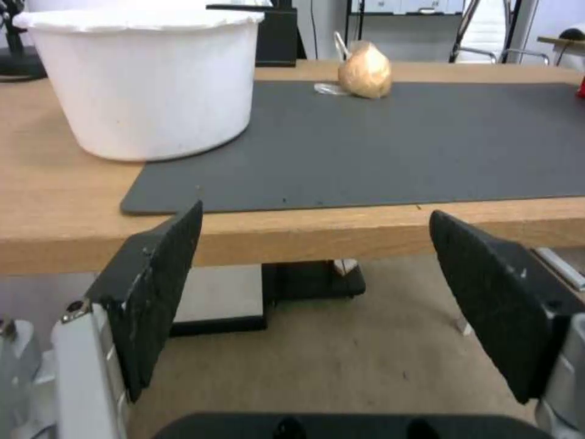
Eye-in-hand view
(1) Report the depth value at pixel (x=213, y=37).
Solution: Close to 10.1 in.
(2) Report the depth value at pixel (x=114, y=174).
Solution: Close to 11.0 in.
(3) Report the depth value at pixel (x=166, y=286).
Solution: Close to 3.9 in.
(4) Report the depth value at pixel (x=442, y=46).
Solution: Close to 121.0 in.
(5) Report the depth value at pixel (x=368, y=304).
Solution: Close to 51.1 in.
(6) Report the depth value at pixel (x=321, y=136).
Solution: Close to 14.0 in.
